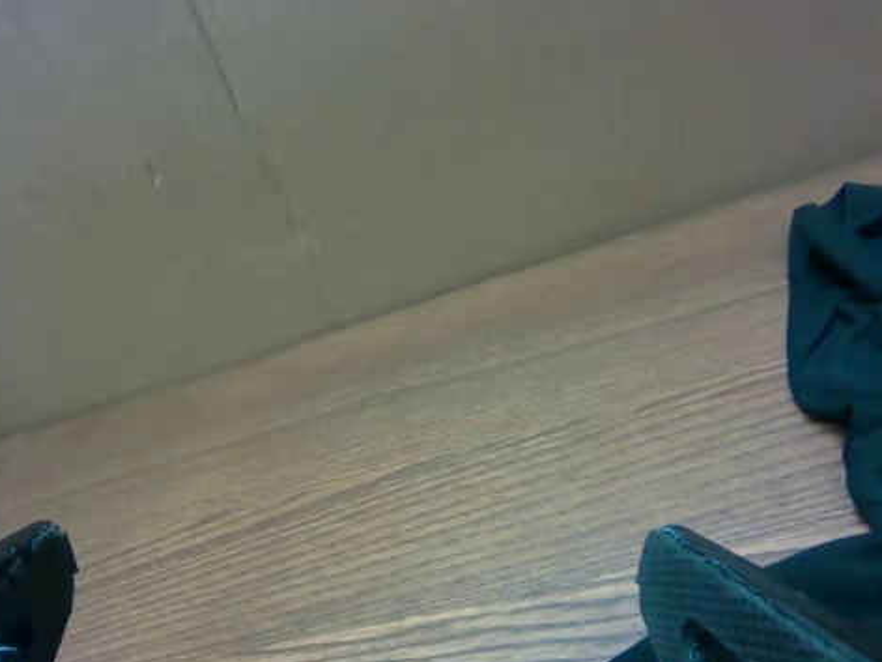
Prompt: For alignment with the black garment at pixel (x=873, y=242), what lateral step should the arm take, in inches?
Response: right 12.8

Prompt: The black garment at pixel (x=873, y=242) — how far ahead of the fingertips along the approach axis, in inches? Leave out the unit.
Response: 11.8

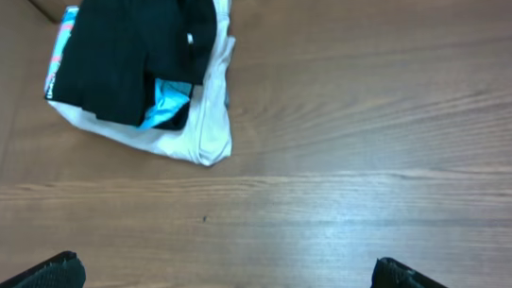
Prompt: For alignment with the fabric at pixel (x=198, y=144), what lateral step should the arm take, in inches?
Response: left 1.8

Prompt: The fabric at pixel (x=198, y=144) — how far ahead of the fingertips along the approach axis, in inches? Leave out the unit.
Response: 14.6

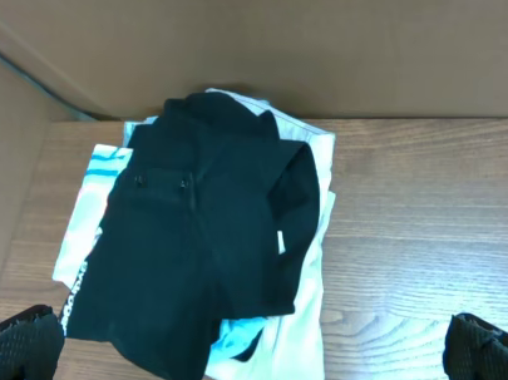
Prompt: For alignment with the black garment at pixel (x=217, y=184), what lateral step should the arm take, in inches?
Response: left 1.2

Prompt: The black garment at pixel (x=217, y=184) — how far ahead of the fingertips along the approach axis, in inches? Leave out the unit.
Response: 9.3

